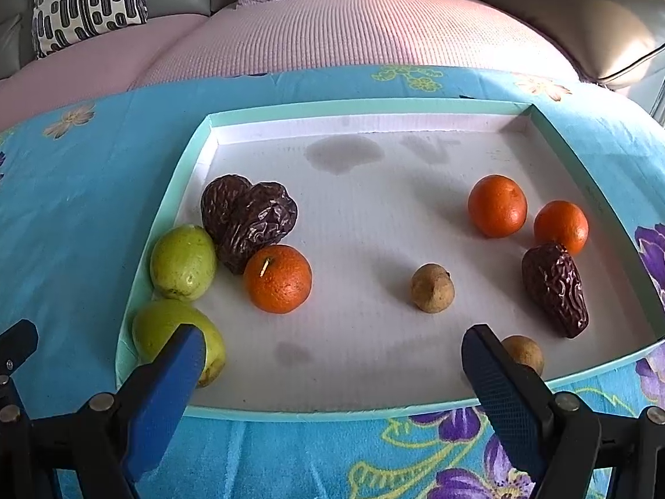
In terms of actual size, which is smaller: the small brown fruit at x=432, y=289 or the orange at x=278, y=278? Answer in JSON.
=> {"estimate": "small brown fruit"}
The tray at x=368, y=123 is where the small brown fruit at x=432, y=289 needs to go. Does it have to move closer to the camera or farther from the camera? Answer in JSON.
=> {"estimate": "farther"}
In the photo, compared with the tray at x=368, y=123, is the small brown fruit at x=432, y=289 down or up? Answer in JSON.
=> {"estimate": "down"}
